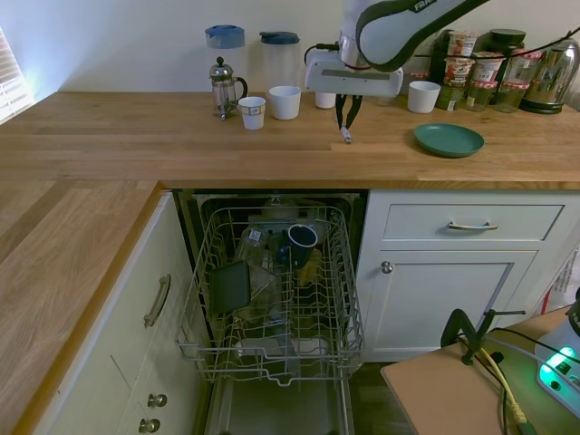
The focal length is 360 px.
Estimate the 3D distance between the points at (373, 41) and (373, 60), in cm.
2.8
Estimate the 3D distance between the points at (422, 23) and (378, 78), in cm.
24.2
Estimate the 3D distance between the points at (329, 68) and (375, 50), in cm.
19.0
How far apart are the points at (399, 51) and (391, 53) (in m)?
0.012
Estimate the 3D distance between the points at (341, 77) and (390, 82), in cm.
10.2
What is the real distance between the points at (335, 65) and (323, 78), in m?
0.037
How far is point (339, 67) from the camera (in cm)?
72.0
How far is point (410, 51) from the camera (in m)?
0.532
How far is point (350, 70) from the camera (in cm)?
71.3
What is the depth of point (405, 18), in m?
0.505
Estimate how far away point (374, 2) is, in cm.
59.9
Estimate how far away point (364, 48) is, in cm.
55.5
